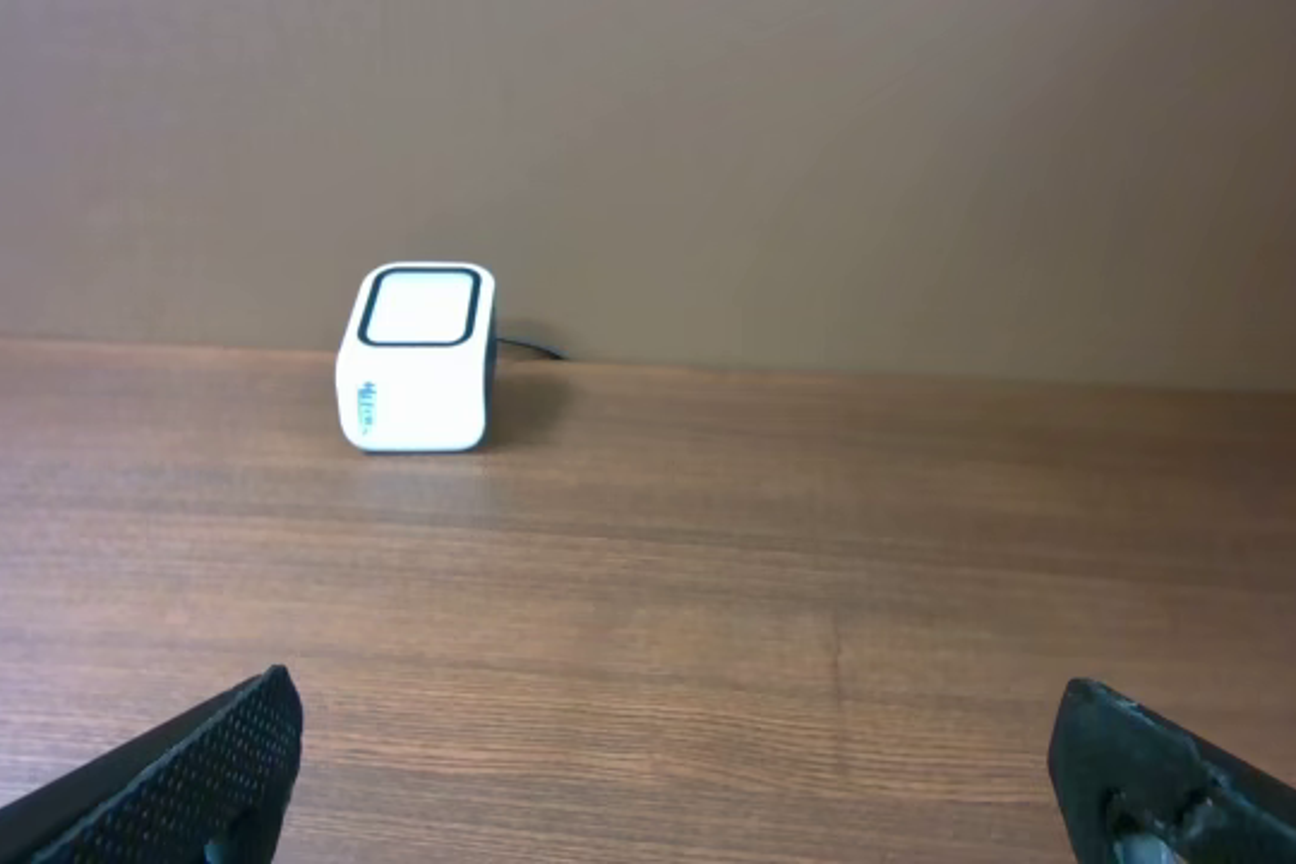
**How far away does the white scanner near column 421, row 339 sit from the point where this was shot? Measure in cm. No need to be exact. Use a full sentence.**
In this image, the depth of the white scanner near column 421, row 339 is roughly 49 centimeters.

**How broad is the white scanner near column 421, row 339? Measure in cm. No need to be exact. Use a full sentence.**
To fit around the white scanner near column 421, row 339, the fingers should spread 9 centimeters.

